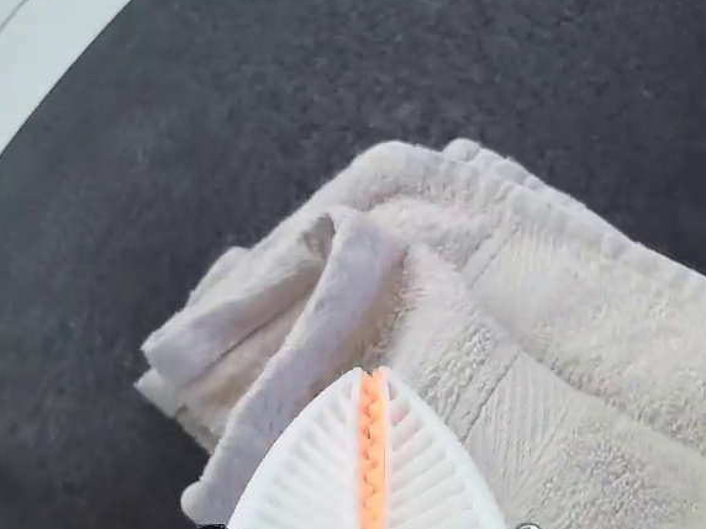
Operator: Which sits closer to the camera, point (639, 407) or point (553, 246), in this frame?
Robot: Point (639, 407).
Operator: The towel at (551, 323) to point (512, 175), how far? In mm, please. Roughly is fine.
Robot: 58 mm.
Operator: Camera-to-towel at (551, 323) range? In mm, please. Roughly is fine.
Robot: 201 mm.
Operator: Which of point (130, 201) and point (622, 138) is the camera farther from?
Robot: Point (130, 201).
Operator: Find which of point (152, 318) and point (512, 175) lies farther from the camera.
Robot: Point (152, 318).
Operator: What's the depth of point (625, 396) in this frame? In mm, please. Roughly is fine.
Robot: 182 mm.
Operator: Between point (625, 396) and point (152, 318), what's the distance? In mm, please. Roughly is fine.
Robot: 189 mm.
